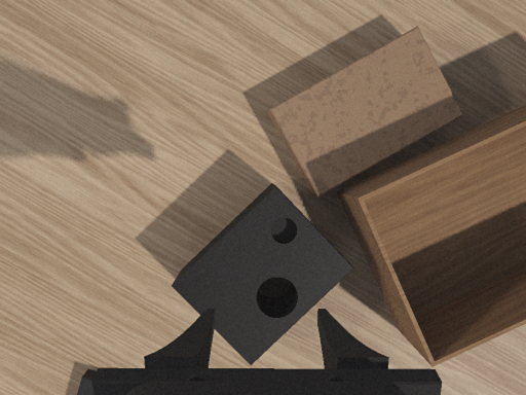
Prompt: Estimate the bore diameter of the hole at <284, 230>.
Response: 13mm

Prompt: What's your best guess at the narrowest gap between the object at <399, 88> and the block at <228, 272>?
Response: 12mm

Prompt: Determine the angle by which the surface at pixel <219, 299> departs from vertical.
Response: 90 deg

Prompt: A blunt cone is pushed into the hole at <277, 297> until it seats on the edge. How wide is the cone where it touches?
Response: 21mm

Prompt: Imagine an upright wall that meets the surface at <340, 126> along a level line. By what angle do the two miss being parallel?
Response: 90 deg

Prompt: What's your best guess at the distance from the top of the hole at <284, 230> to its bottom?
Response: 7mm

